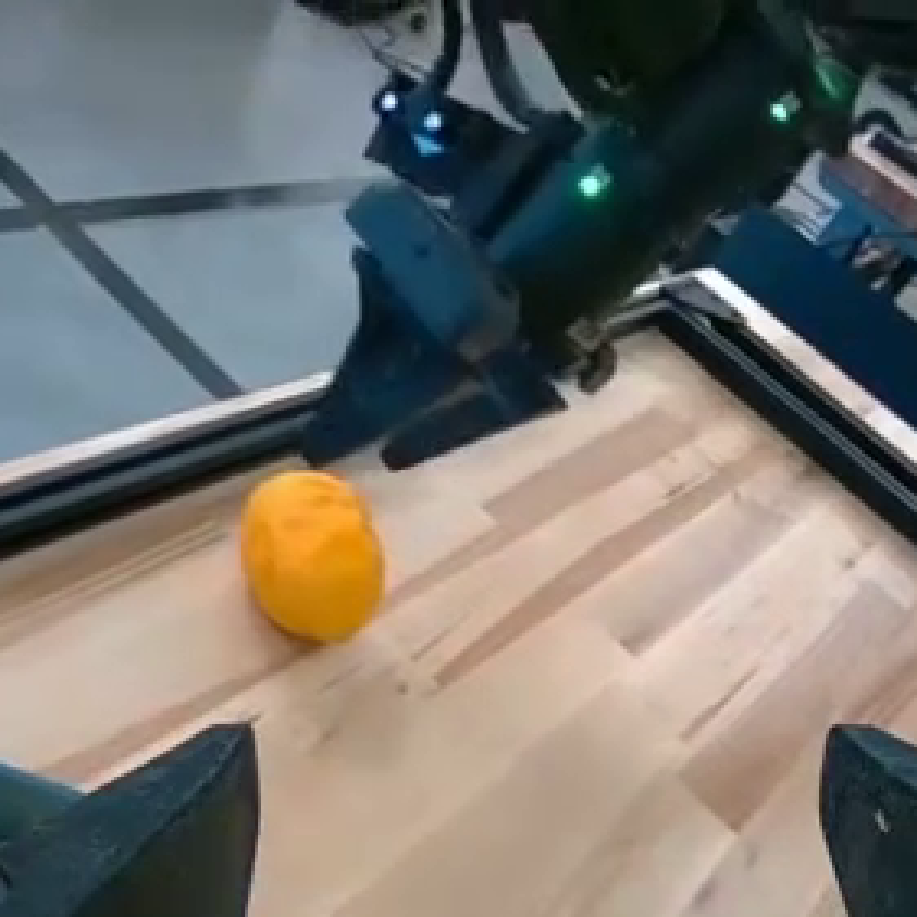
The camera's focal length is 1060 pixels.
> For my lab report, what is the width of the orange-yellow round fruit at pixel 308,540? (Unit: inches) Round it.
Around 2 in across.
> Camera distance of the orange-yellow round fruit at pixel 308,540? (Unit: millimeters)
It's about 411 mm away.
